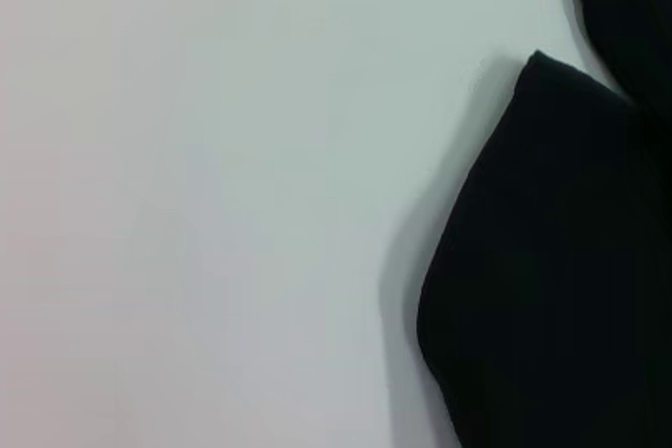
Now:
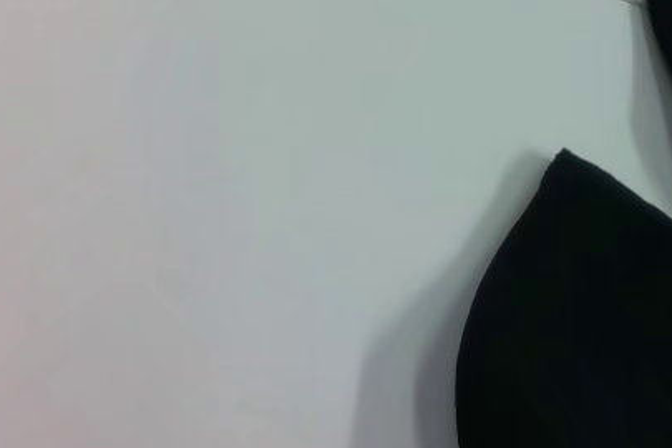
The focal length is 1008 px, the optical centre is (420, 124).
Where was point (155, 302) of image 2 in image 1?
out of view
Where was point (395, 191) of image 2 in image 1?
[252, 91]
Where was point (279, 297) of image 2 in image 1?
[108, 220]
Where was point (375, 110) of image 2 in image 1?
[231, 1]
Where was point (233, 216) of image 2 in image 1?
[53, 131]
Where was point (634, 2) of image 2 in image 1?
out of view
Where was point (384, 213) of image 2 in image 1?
[238, 117]
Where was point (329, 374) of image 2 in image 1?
[167, 301]
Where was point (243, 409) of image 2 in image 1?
[61, 348]
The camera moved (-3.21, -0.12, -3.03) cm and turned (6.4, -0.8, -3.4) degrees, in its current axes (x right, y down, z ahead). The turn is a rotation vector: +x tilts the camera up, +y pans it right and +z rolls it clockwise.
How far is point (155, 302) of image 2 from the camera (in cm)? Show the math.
In image 1: out of view, so can't triangulate
Depth by eye ≈ 23.6 cm
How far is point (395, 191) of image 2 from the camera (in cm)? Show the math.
In image 1: (252, 91)
Lens distortion: small
Corrected for the turn = (252, 91) rotated by (-6.4, 0.8, 3.4) degrees = (265, 194)
Parallax in x = 265 - 395 = -130 px
Pixels from centre = 265 - 420 = -155 px
Depth = (focal length × move right - pixels from centre × move ahead) / parallax = (1008 × (-3.21) - (-155) × (-3.03)) / (-130) = (-3235.68 - 469.65) / (-130) = -3705.33 / (-130) = 28.5 cm
